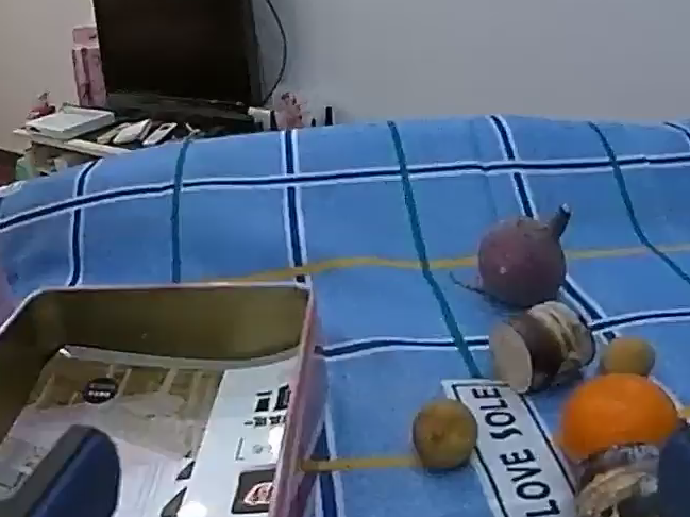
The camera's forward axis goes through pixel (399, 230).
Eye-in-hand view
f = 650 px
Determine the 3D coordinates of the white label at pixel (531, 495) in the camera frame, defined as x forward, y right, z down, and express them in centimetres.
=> (23.2, 5.6, 9.6)
